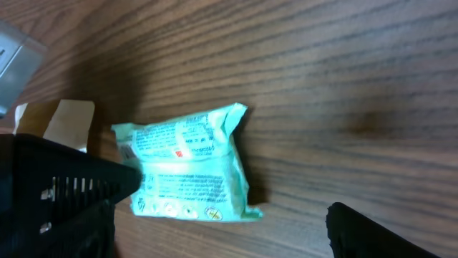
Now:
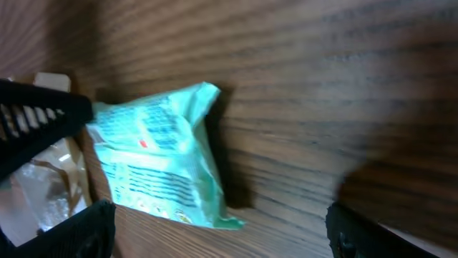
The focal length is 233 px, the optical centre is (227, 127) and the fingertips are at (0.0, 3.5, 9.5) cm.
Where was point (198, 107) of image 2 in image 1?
[232, 121]
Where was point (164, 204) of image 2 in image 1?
[195, 205]
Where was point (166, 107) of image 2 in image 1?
[205, 122]
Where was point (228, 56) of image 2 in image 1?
[249, 85]
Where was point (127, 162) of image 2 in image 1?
[159, 171]
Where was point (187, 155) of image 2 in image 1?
[222, 158]
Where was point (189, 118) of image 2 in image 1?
[225, 130]
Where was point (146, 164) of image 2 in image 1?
[179, 171]
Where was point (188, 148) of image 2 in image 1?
[223, 152]
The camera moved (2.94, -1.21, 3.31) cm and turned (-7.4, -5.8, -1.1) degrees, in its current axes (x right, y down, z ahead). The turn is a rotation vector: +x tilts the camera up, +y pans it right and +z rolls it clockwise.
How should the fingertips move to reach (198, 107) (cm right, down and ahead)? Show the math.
Same point in image 1: (232, 121)
Lens distortion: small
Without the rotation = (232, 121) rotated by (7.4, 5.8, 1.1) degrees = (256, 91)
Shift in x = 256 - 198 = 58 px
Pixels from centre = 256 - 227 = 29 px
Depth = (focal length * move right - pixels from centre * move ahead) / shift = (233 * 2.94 - 29 * 3.31) / 58 = (685.02 - 95.99) / 58 = 589.03 / 58 = 10.2 cm
Right of the camera = (x - centre x) * depth / focal length = (198 - 227) * 10.2 / 233 = -1.3 cm
Down from the camera = (y - centre y) * depth / focal length = (107 - 127) * 10.2 / 233 = -0.9 cm
From the fingertips = (right, down, depth) - fingertips = (-1.3, -0.9, 10.2) - (0.0, 3.5, 9.5) = (-1.3, -4.4, 0.7) cm
If I closed now, would that point be between the fingertips? no
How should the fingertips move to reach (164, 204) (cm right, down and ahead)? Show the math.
Same point in image 1: (195, 205)
Lens distortion: small
Without the rotation = (195, 205) rotated by (7.4, 5.8, 1.1) degrees = (218, 172)
Shift in x = 218 - 164 = 54 px
Pixels from centre = 218 - 227 = -9 px
Depth = (focal length * move right - pixels from centre * move ahead) / shift = (233 * 2.94 - (-9) * 3.31) / 54 = (685.02 - (-29.79)) / 54 = 714.81 / 54 = 13.2 cm
Right of the camera = (x - centre x) * depth / focal length = (164 - 227) * 13.2 / 233 = -3.6 cm
Down from the camera = (y - centre y) * depth / focal length = (204 - 127) * 13.2 / 233 = 4.4 cm
From the fingertips = (right, down, depth) - fingertips = (-3.6, 4.4, 13.2) - (0.0, 3.5, 9.5) = (-3.6, 0.9, 3.7) cm
If I closed now, would that point be between the fingertips? no
